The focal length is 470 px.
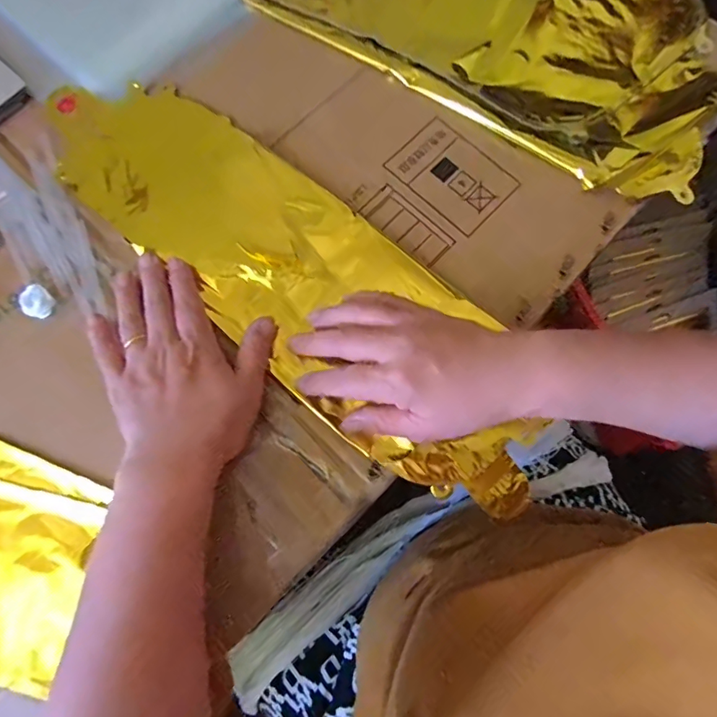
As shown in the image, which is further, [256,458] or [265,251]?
[265,251]

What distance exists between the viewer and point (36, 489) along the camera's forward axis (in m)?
0.311

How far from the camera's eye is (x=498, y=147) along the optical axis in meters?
0.381

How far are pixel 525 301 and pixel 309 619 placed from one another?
1.269 ft

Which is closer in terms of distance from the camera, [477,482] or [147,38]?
[477,482]

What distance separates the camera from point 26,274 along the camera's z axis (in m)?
0.354

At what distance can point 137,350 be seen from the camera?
0.314 meters

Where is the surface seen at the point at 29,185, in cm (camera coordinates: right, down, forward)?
(-26.0, -13.7, 37.3)

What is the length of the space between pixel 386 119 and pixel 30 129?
295 millimetres

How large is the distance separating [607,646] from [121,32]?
75.7cm

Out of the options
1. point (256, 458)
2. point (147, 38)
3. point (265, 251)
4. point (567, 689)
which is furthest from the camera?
point (147, 38)

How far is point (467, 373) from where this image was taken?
0.279 metres

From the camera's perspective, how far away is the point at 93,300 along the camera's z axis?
0.350 meters

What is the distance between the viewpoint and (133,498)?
10.72 inches

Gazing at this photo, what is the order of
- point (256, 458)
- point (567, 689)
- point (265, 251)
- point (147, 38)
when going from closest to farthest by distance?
1. point (567, 689)
2. point (256, 458)
3. point (265, 251)
4. point (147, 38)

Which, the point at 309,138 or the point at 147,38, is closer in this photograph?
the point at 309,138

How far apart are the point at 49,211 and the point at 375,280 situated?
26.0cm

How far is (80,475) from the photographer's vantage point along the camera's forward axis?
315 millimetres

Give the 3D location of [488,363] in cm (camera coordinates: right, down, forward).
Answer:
(7.8, 0.3, 28.1)

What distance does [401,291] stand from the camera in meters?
0.350

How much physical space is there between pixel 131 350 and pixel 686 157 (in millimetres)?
452

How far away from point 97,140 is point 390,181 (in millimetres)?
241

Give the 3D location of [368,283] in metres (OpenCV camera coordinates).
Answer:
(0.008, -0.056, 0.349)
